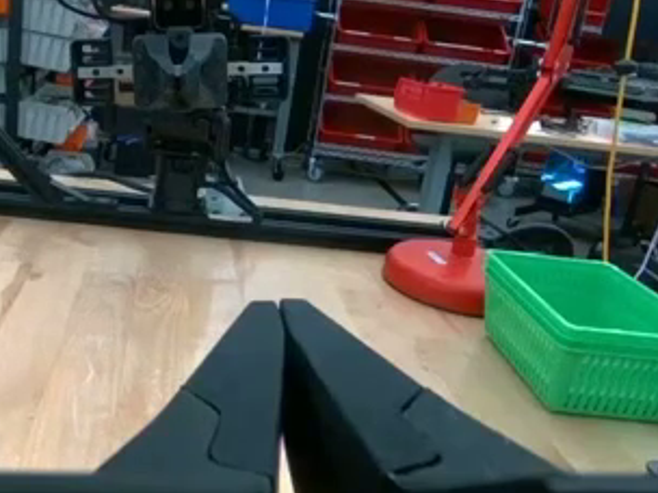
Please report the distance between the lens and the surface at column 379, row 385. 0.08m
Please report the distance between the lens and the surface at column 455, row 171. 2.77m
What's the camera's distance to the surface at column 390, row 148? 3.68m
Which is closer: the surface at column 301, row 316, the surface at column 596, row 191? the surface at column 301, row 316
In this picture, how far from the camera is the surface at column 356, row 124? 3.64m
